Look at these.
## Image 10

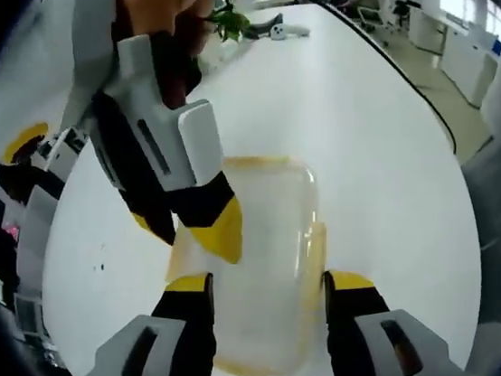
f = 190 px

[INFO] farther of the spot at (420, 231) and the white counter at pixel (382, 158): the white counter at pixel (382, 158)
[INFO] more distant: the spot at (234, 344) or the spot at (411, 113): the spot at (411, 113)
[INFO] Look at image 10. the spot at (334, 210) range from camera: 19.6 cm
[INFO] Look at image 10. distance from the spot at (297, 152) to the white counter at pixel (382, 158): 11.7 cm
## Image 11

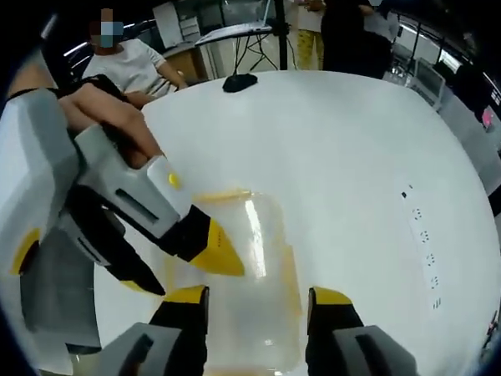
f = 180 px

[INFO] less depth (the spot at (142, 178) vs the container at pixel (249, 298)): the spot at (142, 178)
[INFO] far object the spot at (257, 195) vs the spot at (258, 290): the spot at (257, 195)
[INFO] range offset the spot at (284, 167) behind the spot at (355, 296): 11.2 cm
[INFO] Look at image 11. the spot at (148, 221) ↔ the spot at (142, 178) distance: 2.1 cm
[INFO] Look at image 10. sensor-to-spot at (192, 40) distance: 7.9 cm
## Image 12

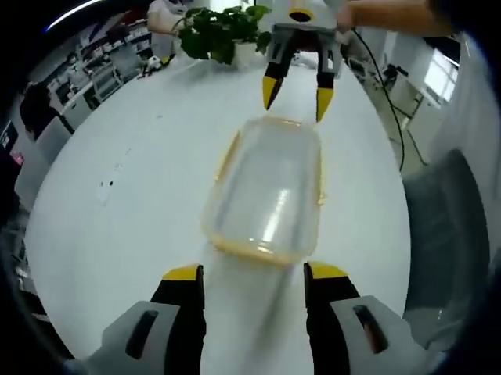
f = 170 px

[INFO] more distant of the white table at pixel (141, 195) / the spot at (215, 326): the white table at pixel (141, 195)
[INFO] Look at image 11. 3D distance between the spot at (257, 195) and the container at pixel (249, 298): 14.1 cm
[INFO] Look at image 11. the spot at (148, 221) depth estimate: 7.1 cm
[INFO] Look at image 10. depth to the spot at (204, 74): 48.2 cm
